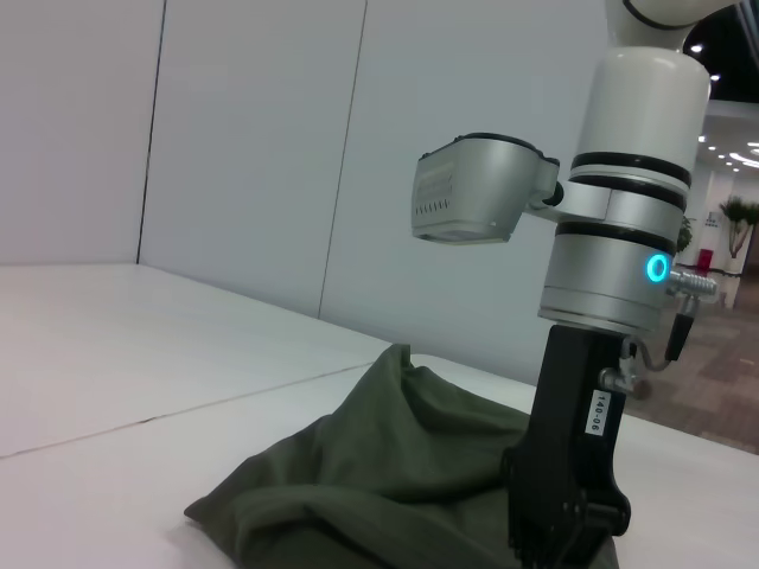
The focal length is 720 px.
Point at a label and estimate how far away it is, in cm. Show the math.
Position in the image: (601, 400)
Endpoints: (593, 434), (603, 392)
Apparent span = √((603 - 593)² + (434 - 392)²) = 43 px
Actual span ≈ 2.2 cm
Distance = focal length × actual span / apparent span = 720 × 2.2 / 43 = 36.8 cm
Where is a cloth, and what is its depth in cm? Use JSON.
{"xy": [391, 483], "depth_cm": 49.4}
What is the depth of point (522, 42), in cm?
93.9
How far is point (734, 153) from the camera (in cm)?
612.3
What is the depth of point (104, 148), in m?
1.199
